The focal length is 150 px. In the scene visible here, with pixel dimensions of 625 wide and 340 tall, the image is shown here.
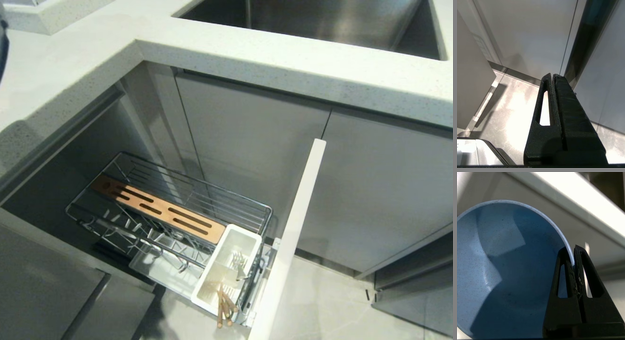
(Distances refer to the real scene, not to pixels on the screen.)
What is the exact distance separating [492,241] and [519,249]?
0.029 metres

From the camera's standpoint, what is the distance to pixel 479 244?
0.563ft

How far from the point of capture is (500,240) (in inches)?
6.77

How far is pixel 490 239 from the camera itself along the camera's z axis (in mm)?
171

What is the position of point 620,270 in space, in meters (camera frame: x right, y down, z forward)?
(0.427, 0.080, 0.770)

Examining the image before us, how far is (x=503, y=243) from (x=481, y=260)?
0.031 meters

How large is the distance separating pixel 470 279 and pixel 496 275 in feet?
0.085

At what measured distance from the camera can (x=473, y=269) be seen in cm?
17.2

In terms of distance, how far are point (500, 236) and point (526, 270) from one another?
0.152ft

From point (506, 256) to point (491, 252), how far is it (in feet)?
0.055

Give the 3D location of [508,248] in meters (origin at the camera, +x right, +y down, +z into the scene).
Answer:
(-0.036, -0.008, 0.176)

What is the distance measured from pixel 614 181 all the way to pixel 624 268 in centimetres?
44.3

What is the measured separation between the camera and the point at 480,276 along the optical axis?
0.175 metres

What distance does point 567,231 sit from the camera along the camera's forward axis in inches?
20.85

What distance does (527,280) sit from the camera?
17.5 cm

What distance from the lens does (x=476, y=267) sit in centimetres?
17.4

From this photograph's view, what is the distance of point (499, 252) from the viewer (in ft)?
0.585

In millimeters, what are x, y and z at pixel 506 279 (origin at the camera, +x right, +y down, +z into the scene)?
(-39, 27, 180)
